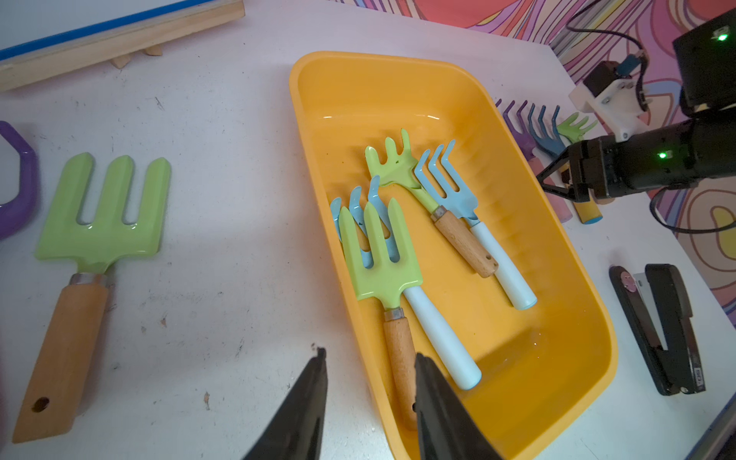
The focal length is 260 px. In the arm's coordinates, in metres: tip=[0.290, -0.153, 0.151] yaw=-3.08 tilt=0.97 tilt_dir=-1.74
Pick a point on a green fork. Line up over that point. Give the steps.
Green fork: pixel (104, 223)
Going straight down, the gripper lands at: (314, 368)
Gap right in the image ≈ -0.172 m
Gap up in the image ≈ 0.094 m
Image right, in the arm's axes = (cos(yaw), sin(yaw)) = (cos(-3.08), sin(-3.08)) = (-0.998, -0.062)
Image up, in the arm's axes = (-sin(yaw), cos(yaw)) = (0.062, -0.998)
Move = gap right · image right + gap up · image up = -0.172 · (-0.998, -0.062) + 0.094 · (0.062, -0.998) = (0.177, -0.083) m
New position = tip + move = (0.290, -0.153) + (0.177, -0.083) = (0.467, -0.236) m
Distance to move = √(0.177² + (-0.083)²) = 0.195 m
Lined up before moving (within 0.02 m)? 0.195 ≥ 0.02, so no
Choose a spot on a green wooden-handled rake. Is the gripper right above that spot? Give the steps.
Green wooden-handled rake: pixel (382, 255)
Going straight down, the gripper lands at: (314, 368)
Gap right in the image ≈ 0.054 m
Gap up in the image ≈ 0.091 m
Image right, in the arm's axes = (cos(yaw), sin(yaw)) = (cos(-3.08), sin(-3.08)) = (-0.998, -0.062)
Image up, in the arm's axes = (-sin(yaw), cos(yaw)) = (0.062, -0.998)
Move = gap right · image right + gap up · image up = 0.054 · (-0.998, -0.062) + 0.091 · (0.062, -0.998) = (-0.048, -0.094) m
New position = tip + move = (0.290, -0.153) + (-0.048, -0.094) = (0.242, -0.247) m
Distance to move = √((-0.048)² + (-0.094)²) = 0.106 m
Lined up (within 0.02 m)? 0.106 ≥ 0.02, so no
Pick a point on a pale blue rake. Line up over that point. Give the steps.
Pale blue rake: pixel (437, 338)
Going straight down, the gripper lands at: (314, 368)
Gap right in the image ≈ 0.109 m
Gap up in the image ≈ 0.023 m
Image right, in the arm's axes = (cos(yaw), sin(yaw)) = (cos(-3.08), sin(-3.08)) = (-0.998, -0.062)
Image up, in the arm's axes = (-sin(yaw), cos(yaw)) = (0.062, -0.998)
Move = gap right · image right + gap up · image up = 0.109 · (-0.998, -0.062) + 0.023 · (0.062, -0.998) = (-0.107, -0.030) m
New position = tip + move = (0.290, -0.153) + (-0.107, -0.030) = (0.183, -0.183) m
Distance to move = √((-0.107)² + (-0.030)²) = 0.111 m
Lined up before moving (within 0.02 m)? 0.111 ≥ 0.02, so no
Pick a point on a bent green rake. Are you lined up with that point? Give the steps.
Bent green rake: pixel (393, 167)
Going straight down, the gripper lands at: (314, 368)
Gap right in the image ≈ 0.071 m
Gap up in the image ≈ 0.198 m
Image right, in the arm's axes = (cos(yaw), sin(yaw)) = (cos(-3.08), sin(-3.08)) = (-0.998, -0.062)
Image up, in the arm's axes = (-sin(yaw), cos(yaw)) = (0.062, -0.998)
Move = gap right · image right + gap up · image up = 0.071 · (-0.998, -0.062) + 0.198 · (0.062, -0.998) = (-0.059, -0.202) m
New position = tip + move = (0.290, -0.153) + (-0.059, -0.202) = (0.231, -0.355) m
Distance to move = √((-0.059)² + (-0.202)²) = 0.210 m
Lined up (within 0.02 m)? 0.210 ≥ 0.02, so no
